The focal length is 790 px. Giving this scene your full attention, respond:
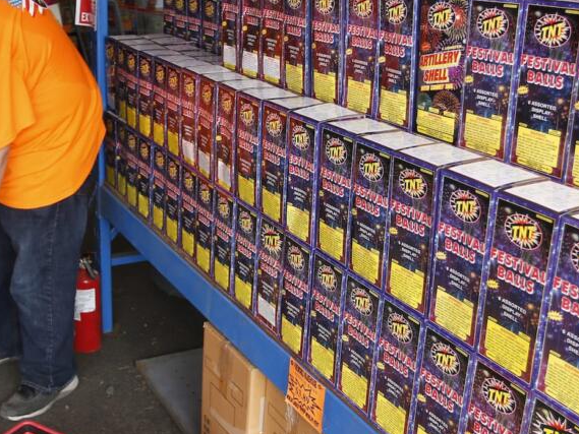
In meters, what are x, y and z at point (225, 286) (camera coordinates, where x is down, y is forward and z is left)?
(0.20, 2.25, 0.18)

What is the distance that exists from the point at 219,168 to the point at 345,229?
0.60 m

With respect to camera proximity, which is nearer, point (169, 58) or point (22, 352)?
point (169, 58)

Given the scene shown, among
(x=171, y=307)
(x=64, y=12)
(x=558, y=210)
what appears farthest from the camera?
(x=64, y=12)

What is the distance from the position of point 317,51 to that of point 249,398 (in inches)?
38.6

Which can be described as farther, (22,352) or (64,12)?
(64,12)

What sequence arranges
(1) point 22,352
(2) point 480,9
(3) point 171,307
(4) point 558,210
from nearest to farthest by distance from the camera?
(4) point 558,210
(2) point 480,9
(1) point 22,352
(3) point 171,307

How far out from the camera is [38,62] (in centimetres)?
243

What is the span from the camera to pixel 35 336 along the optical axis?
2.88 m

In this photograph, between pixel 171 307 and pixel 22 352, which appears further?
pixel 171 307

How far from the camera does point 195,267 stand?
243 cm

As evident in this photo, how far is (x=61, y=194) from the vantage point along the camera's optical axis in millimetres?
2639

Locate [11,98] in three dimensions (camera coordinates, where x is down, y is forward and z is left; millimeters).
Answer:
(-336, 2196, 781)

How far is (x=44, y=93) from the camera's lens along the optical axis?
2474 mm

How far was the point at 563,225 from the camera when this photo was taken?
118cm

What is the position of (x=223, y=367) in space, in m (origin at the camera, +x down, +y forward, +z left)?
(0.44, 2.33, 0.20)

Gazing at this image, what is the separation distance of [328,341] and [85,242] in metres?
3.05

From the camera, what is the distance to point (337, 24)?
182cm

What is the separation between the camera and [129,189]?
294 centimetres

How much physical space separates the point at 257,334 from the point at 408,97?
782mm

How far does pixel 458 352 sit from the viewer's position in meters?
1.43

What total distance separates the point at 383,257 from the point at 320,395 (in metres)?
0.43

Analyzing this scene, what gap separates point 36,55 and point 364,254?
4.44 feet
